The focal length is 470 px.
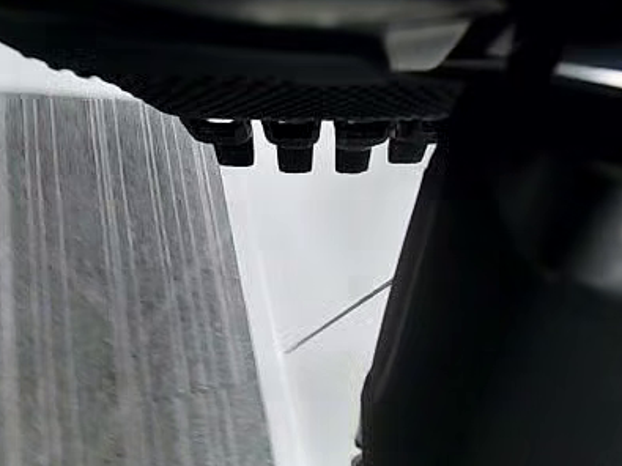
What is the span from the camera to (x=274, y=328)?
58.1 centimetres

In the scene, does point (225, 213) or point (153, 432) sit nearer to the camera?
point (153, 432)

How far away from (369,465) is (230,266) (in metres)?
0.650

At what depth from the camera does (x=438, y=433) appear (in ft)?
0.190

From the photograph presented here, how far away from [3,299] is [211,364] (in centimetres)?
26.2

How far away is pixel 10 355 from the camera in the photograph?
21.59 inches

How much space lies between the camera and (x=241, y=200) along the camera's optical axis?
67.4 centimetres

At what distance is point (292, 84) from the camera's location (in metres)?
0.063

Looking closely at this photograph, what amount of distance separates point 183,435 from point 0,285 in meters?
0.288

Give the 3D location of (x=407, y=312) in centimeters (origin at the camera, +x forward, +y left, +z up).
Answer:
(6.2, -1.3, -1.1)

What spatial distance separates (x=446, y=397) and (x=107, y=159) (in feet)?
2.371

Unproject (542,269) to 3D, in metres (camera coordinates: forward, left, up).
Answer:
(0.047, -0.023, -0.004)

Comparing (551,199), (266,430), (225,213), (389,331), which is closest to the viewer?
(551,199)

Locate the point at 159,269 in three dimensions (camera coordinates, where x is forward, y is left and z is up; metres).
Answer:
(0.660, 0.213, -0.052)

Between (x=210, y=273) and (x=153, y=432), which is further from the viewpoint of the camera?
(x=210, y=273)

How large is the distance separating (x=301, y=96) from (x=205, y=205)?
679 mm

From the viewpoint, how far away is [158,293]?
645 mm

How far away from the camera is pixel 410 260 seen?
2.55 inches

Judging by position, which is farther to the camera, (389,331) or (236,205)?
(236,205)

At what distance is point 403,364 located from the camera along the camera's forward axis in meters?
0.062

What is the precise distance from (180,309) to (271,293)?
149 mm

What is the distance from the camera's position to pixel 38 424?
20.93 inches

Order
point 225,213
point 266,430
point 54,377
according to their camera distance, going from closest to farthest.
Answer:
point 54,377 < point 266,430 < point 225,213
